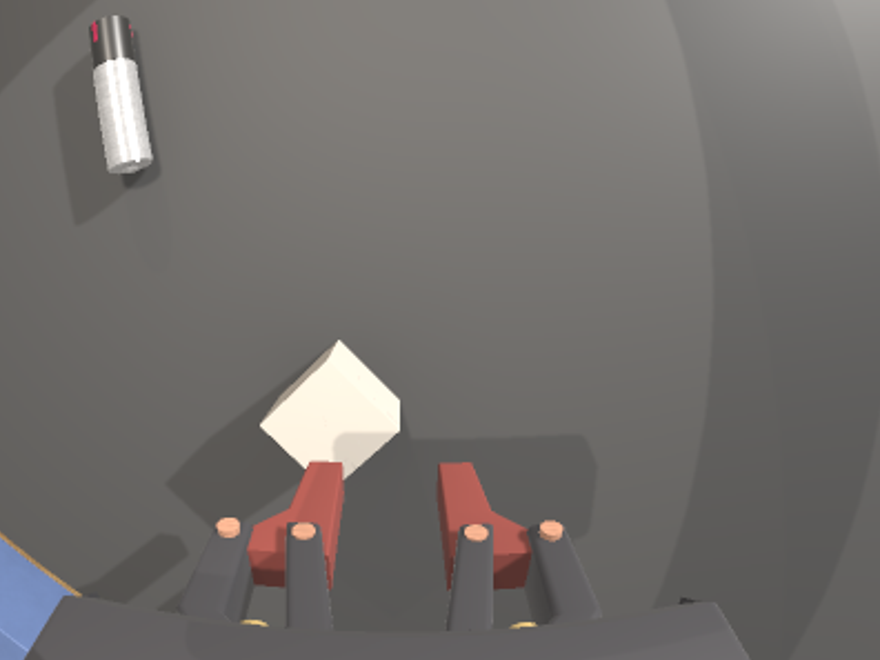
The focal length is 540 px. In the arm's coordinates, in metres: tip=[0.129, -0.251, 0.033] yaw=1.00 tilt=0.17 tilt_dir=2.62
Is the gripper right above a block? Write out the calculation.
Block: at (334, 412)
Where the gripper would land: (391, 426)
Offset right in the picture ≈ -0.014 m
Offset up in the picture ≈ 0.013 m
Picture right, in the arm's axes = (cos(yaw), sin(yaw)) = (cos(1.00), sin(1.00)) = (0.540, 0.841)
Picture up, in the arm's axes = (-sin(yaw), cos(yaw)) = (-0.841, 0.540)
Move = offset right × picture right + offset up × picture up = -0.014 × (0.540, 0.841) + 0.013 × (-0.841, 0.540) = (-0.018, -0.005) m
Target = tip + move = (0.129, -0.251) + (-0.018, -0.005) = (0.111, -0.256) m
Length of the move = √((-0.018)² + (-0.005)²) = 0.019 m
Lined up (within 0.02 m)? 0.019 < 0.02, so yes
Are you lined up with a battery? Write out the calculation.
Battery: at (118, 96)
Where the gripper would land: (391, 426)
Offset right in the picture ≈ -0.083 m
Offset up in the picture ≈ 0.101 m
Picture right, in the arm's axes = (cos(yaw), sin(yaw)) = (cos(1.00), sin(1.00)) = (0.540, 0.841)
Picture up, in the arm's axes = (-sin(yaw), cos(yaw)) = (-0.841, 0.540)
Move = offset right × picture right + offset up × picture up = -0.083 × (0.540, 0.841) + 0.101 × (-0.841, 0.540) = (-0.130, -0.015) m
Target = tip + move = (0.129, -0.251) + (-0.130, -0.015) = (-0.001, -0.266) m
Length of the move = √((-0.130)² + (-0.015)²) = 0.131 m
Lined up (within 0.02 m)? 0.131 ≥ 0.02, so no
